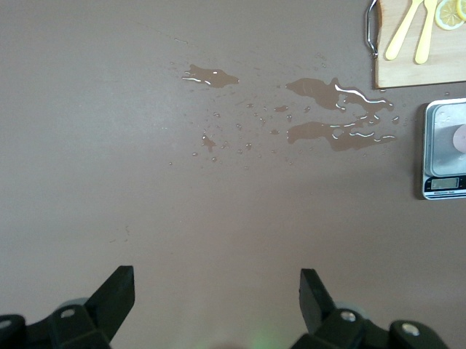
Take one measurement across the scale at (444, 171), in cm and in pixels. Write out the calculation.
True span ≈ 20.2 cm
Opposite edges: (444, 100), (444, 198)
Span in the image = 198 - 100 = 98 px
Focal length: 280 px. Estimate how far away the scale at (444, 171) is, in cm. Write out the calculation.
Distance from the camera = focal length · true span / span in the image = 280 · 20.2 / 98 = 57.7 cm
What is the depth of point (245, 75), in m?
0.573
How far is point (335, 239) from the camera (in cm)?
63.5
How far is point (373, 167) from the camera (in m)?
0.601
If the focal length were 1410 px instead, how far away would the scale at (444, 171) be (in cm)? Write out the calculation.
Distance from the camera = focal length · true span / span in the image = 1410 · 20.2 / 98 = 290.6 cm
